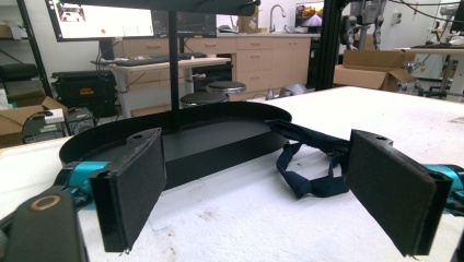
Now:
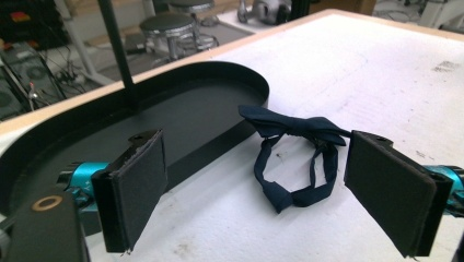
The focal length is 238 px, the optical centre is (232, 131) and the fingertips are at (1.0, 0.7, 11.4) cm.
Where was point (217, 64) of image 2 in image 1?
[248, 105]
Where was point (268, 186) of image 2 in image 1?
[288, 175]
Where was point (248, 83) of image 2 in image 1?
[273, 118]
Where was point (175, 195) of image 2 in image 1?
[204, 182]
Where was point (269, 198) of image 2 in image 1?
[289, 183]
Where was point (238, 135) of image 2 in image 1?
[263, 149]
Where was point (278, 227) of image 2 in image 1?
[297, 208]
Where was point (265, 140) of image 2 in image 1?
[287, 144]
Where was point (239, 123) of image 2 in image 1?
[262, 134]
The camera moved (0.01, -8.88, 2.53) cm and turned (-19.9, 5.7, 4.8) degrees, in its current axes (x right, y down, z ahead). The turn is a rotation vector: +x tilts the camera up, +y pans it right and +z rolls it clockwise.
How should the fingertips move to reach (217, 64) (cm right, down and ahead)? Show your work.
Same point in image 1: (248, 105)
Lens distortion: small
With the camera's turn undone = (248, 105) rotated by (19.9, -5.7, -4.8) degrees = (218, 14)
Parallax in y = 14 - 64 = -50 px
Pixels from centre = 14 - 131 = -117 px
Depth = (focal length * move down - pixels from centre * move ahead) / parallax = (238 * (-8.88) - (-117) * 2.53) / (-50) = (-2113.44 - (-296.01)) / (-50) = -1817.43 / (-50) = 36.3 cm
Right of the camera = (x - centre x) * depth / focal length = (217 - 232) * 36.3 / 238 = -2.3 cm
Down from the camera = (y - centre y) * depth / focal length = (64 - 131) * 36.3 / 238 = -10.2 cm
Offset = (right, down, depth) - fingertips = (-2.3, -10.2, 36.3) - (1.0, 0.7, 11.4) = (-3.3, -10.9, 24.9) cm
If I closed now, would that point be between the fingertips? no
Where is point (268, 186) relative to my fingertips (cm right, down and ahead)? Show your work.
Same point in image 1: (288, 175)
Lens distortion: small
With the camera's turn undone = (288, 175) rotated by (19.9, -5.7, -4.8) degrees = (263, 88)
Parallax in y = 88 - 186 = -98 px
Pixels from centre = 88 - 131 = -43 px
Depth = (focal length * move down - pixels from centre * move ahead) / parallax = (238 * (-8.88) - (-43) * 2.53) / (-98) = (-2113.44 - (-108.79)) / (-98) = -2004.65 / (-98) = 20.5 cm
Right of the camera = (x - centre x) * depth / focal length = (268 - 232) * 20.5 / 238 = 3.1 cm
Down from the camera = (y - centre y) * depth / focal length = (186 - 131) * 20.5 / 238 = 4.7 cm
Offset = (right, down, depth) - fingertips = (3.1, 4.7, 20.5) - (1.0, 0.7, 11.4) = (2.1, 4.0, 9.1) cm
If I closed now, would that point be between the fingertips? no
